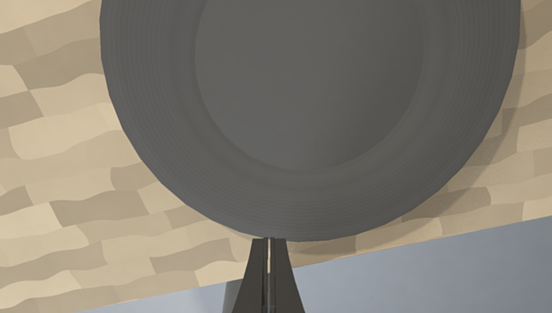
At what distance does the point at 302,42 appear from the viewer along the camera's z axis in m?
0.234

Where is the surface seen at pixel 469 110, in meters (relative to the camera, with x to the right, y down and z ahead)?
(0.135, -0.032, 0.246)

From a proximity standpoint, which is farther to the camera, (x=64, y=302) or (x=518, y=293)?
(x=518, y=293)

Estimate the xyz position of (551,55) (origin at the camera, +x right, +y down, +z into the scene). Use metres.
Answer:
(0.193, -0.071, 0.246)

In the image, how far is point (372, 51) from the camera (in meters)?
0.238

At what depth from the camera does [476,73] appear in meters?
0.237

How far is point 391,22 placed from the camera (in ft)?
0.759

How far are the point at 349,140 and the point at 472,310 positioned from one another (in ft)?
3.829

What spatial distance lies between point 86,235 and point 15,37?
154 mm

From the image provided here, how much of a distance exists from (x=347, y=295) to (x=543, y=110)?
960 millimetres

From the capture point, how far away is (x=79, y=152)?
0.860ft

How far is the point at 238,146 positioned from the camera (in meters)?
0.260

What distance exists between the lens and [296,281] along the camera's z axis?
1.074 m

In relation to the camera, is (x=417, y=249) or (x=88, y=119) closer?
(x=88, y=119)

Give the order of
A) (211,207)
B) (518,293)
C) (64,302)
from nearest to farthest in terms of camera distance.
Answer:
(211,207)
(64,302)
(518,293)

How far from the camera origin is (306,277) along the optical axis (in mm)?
1070

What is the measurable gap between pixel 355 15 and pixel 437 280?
3.545 ft
